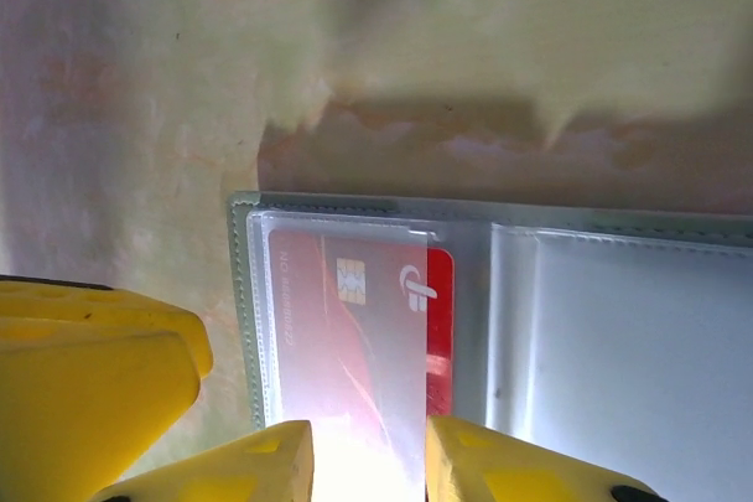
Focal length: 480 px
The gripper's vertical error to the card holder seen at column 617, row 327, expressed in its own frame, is twenty-four millimetres up.
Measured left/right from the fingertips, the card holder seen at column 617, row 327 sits forty-four millimetres right.
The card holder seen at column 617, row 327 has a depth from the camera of eighty-six millimetres.
